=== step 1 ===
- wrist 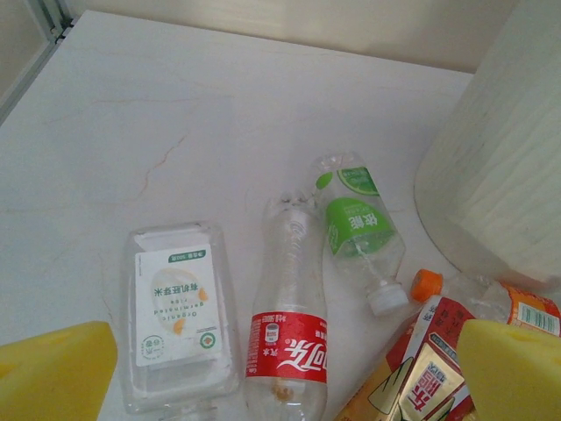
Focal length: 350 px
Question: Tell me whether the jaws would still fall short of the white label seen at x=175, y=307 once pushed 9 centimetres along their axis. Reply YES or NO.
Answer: YES

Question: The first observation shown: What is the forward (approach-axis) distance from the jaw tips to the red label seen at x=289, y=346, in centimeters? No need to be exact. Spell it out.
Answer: eleven centimetres

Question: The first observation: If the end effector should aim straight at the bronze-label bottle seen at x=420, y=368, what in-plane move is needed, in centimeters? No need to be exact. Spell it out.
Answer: ten centimetres right and fourteen centimetres down

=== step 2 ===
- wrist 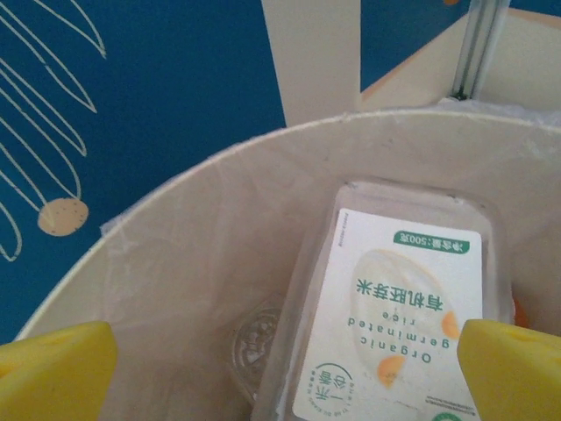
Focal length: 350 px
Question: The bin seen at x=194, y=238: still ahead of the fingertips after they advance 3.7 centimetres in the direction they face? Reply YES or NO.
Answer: YES

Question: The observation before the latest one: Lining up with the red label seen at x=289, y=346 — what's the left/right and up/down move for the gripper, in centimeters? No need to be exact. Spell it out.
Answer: zero centimetres right and twelve centimetres down

